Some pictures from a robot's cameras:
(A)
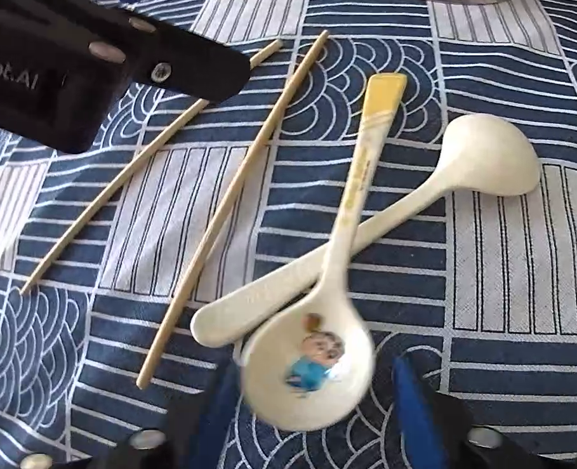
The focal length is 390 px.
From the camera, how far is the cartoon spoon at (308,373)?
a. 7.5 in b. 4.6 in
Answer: b
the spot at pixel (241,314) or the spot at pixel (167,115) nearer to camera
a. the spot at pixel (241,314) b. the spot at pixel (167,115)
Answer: a
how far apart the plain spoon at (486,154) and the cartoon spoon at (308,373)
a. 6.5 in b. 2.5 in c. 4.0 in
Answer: c
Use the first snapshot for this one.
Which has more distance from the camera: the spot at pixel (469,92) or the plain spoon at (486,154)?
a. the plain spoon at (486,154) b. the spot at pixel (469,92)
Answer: b
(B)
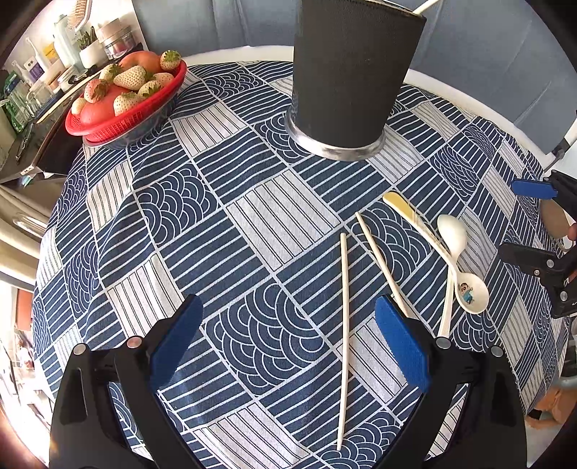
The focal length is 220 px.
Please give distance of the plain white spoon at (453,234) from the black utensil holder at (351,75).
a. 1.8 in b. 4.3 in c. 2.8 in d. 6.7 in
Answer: d
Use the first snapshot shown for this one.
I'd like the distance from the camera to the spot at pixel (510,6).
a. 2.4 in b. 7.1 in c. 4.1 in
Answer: b
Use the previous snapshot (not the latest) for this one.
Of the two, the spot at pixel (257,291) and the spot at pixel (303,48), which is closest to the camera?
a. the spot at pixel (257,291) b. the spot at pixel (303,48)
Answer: a
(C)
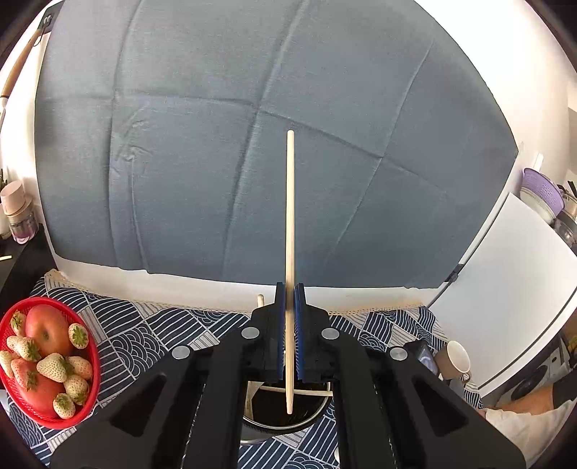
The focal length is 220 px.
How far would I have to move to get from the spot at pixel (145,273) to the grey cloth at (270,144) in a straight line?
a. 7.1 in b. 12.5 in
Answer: b
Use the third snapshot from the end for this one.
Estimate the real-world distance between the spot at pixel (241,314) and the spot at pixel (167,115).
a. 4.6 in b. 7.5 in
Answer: a
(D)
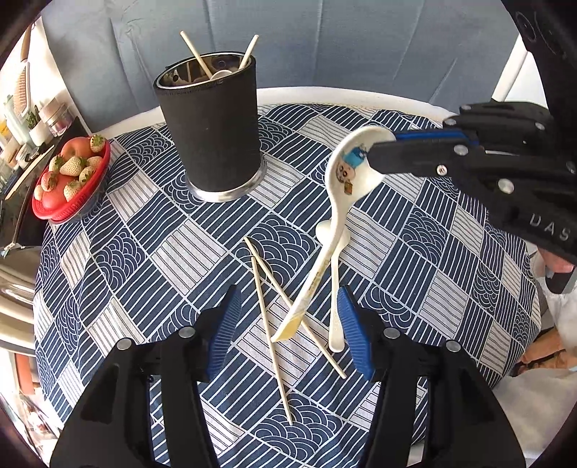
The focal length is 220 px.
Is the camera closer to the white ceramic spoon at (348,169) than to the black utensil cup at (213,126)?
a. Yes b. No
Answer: a
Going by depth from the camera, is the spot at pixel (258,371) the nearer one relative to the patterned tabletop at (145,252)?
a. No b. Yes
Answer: b
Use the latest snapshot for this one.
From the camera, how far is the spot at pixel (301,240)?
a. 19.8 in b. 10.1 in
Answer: b
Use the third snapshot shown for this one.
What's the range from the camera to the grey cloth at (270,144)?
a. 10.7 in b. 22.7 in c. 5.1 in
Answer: a
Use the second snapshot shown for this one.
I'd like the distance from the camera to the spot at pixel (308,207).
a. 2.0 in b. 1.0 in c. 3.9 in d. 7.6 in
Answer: d
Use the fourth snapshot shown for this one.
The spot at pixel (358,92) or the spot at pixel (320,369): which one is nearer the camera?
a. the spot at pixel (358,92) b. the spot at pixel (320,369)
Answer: b
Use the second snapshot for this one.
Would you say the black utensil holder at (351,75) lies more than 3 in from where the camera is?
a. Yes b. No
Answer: a
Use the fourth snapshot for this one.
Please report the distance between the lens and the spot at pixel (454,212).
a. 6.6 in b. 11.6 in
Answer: b
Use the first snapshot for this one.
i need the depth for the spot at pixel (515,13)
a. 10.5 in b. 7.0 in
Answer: b
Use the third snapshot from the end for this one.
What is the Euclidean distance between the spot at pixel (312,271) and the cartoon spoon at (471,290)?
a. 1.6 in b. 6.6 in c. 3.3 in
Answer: b
